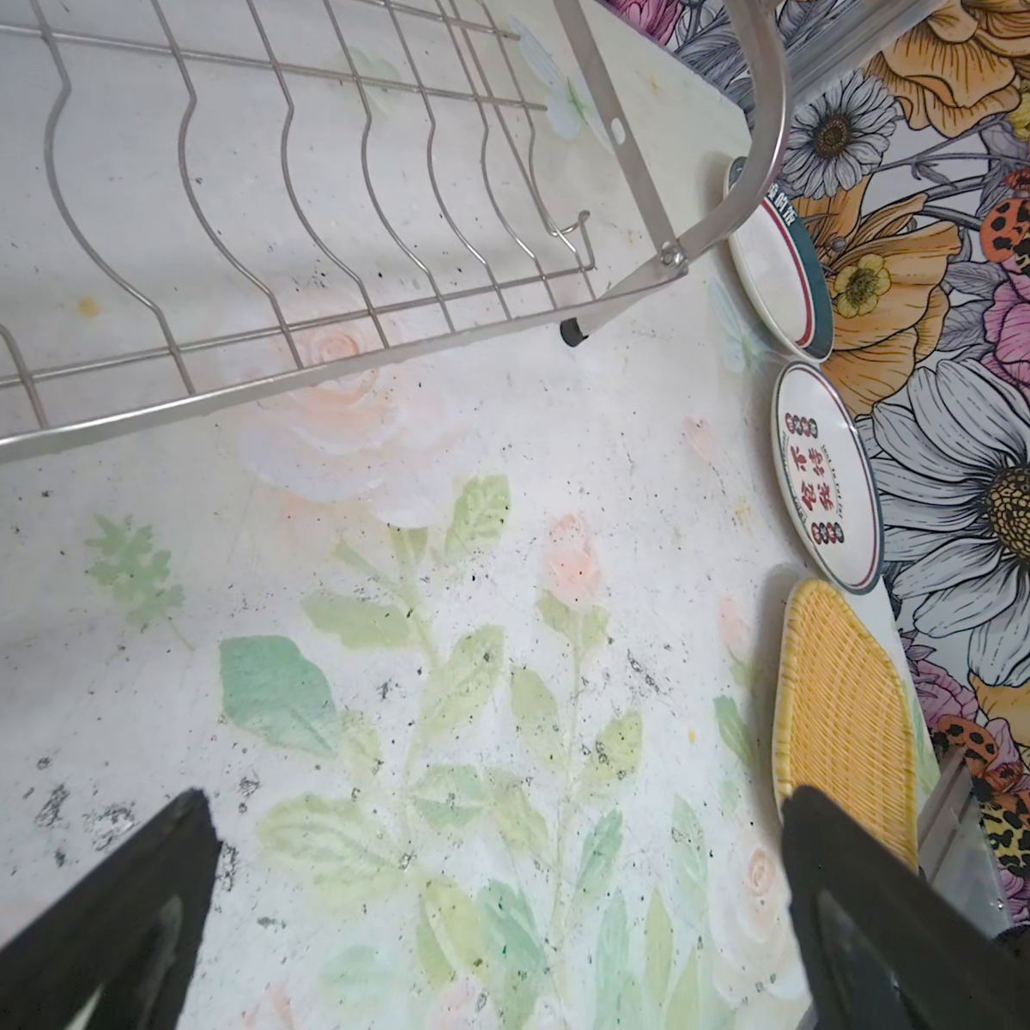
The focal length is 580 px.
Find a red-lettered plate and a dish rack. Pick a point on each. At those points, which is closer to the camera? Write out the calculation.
Red-lettered plate: pixel (828, 491), depth ~ 55.0 cm
Dish rack: pixel (45, 209), depth ~ 18.9 cm
Compare the depths: 18.9 < 55.0
Answer: dish rack
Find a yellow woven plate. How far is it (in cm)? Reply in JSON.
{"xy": [845, 731], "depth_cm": 43.5}
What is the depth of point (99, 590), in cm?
17.6
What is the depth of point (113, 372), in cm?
19.2
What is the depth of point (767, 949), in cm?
34.0
